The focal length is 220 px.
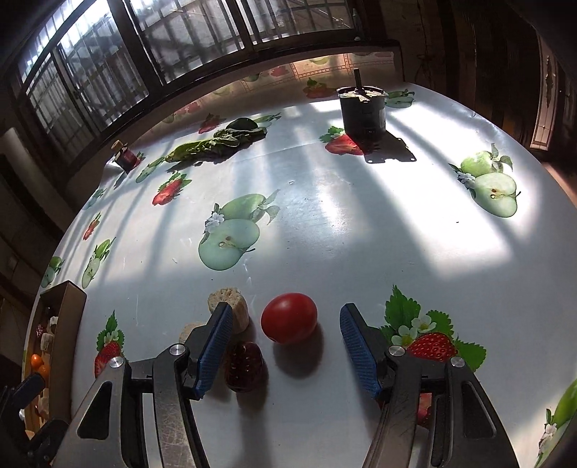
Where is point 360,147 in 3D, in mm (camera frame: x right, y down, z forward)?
(88, -119, 230)

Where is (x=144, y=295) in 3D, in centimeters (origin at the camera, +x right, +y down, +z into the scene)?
(-13.6, 4.6, 18.1)

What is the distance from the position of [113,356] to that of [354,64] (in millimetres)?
643

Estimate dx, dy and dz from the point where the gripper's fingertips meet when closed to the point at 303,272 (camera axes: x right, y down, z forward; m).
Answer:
(0.012, -0.020, 0.024)

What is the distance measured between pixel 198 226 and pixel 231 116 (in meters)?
0.362

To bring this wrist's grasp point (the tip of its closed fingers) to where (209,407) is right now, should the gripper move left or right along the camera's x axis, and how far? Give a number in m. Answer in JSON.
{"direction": "left", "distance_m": 0.050}

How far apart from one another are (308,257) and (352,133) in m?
0.189

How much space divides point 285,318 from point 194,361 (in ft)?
0.176

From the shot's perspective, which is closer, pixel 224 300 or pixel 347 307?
pixel 347 307

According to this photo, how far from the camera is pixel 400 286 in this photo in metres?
0.126

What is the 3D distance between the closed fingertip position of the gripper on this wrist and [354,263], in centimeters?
5.6

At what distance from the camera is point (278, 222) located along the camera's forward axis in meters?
0.190

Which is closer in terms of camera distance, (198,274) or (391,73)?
(198,274)

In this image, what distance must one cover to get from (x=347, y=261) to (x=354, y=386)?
82mm

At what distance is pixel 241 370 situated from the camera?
0.107 metres

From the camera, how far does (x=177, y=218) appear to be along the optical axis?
23.9cm

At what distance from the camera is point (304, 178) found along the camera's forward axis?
0.217 metres

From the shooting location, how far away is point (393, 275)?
0.434ft

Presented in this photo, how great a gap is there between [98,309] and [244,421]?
223mm

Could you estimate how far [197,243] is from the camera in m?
0.202

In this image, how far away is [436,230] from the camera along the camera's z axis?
14.1 cm

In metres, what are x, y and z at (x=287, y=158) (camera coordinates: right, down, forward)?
(0.003, -0.108, 0.251)

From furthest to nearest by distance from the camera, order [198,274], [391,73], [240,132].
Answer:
[391,73] → [240,132] → [198,274]

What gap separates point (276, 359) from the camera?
0.122 metres

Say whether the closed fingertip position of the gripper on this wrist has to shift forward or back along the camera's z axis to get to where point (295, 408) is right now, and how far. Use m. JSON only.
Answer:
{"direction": "back", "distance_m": 0.028}

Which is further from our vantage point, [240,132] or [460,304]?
[240,132]

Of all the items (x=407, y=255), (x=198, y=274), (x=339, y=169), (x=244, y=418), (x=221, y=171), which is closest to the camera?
(x=244, y=418)
